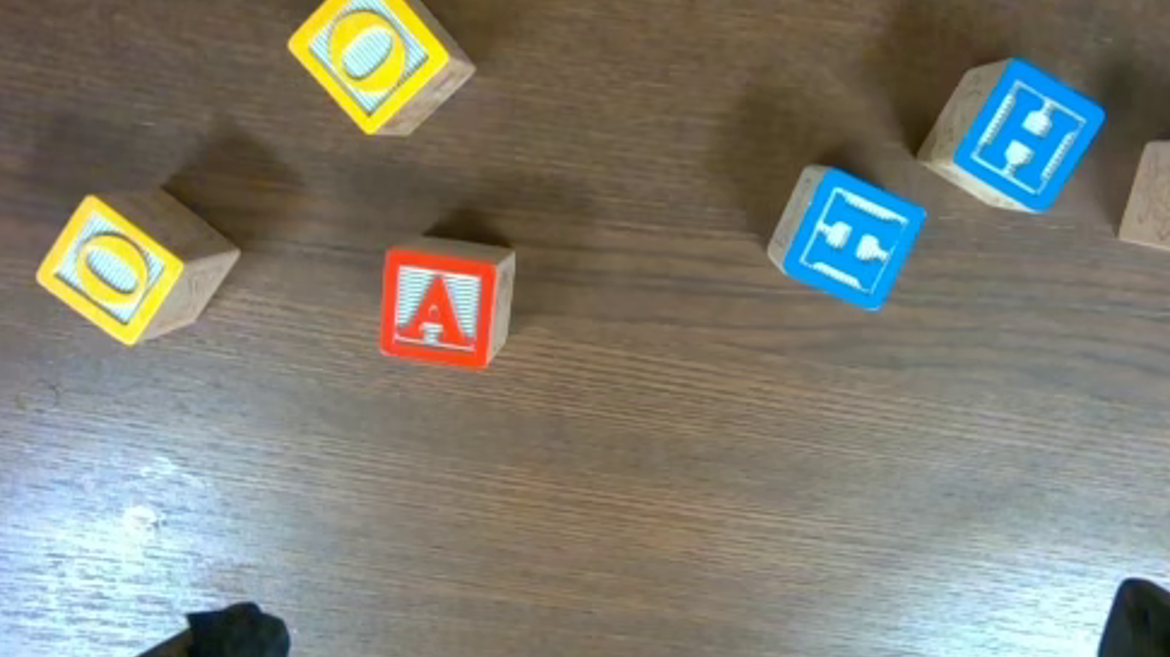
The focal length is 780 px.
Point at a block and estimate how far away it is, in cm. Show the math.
Location: (371, 44)
Edges: (336, 99), (427, 9)
Size in the image = sqrt((427 - 336)^2 + (99 - 9)^2) = 128 px
Real size ≈ 3.3 cm
Distance = focal length * real size / size in the image = 780 * 3.3 / 128 = 20.1 cm
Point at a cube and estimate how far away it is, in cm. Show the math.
Location: (848, 229)
Edges: (820, 290), (868, 185)
Size in the image = sqrt((868 - 820)^2 + (290 - 185)^2) = 115 px
Real size ≈ 3.0 cm
Distance = focal length * real size / size in the image = 780 * 3.0 / 115 = 20.3 cm
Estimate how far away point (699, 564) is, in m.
0.268
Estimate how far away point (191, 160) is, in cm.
23.1
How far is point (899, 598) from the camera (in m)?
0.272
